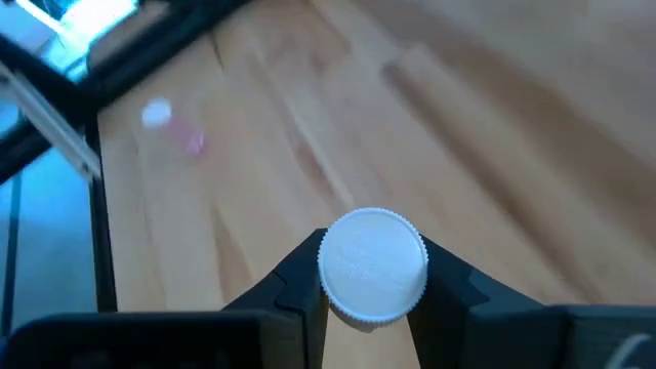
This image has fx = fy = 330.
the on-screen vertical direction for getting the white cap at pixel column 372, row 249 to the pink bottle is up
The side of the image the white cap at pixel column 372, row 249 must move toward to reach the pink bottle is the left.
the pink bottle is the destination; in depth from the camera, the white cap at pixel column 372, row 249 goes farther
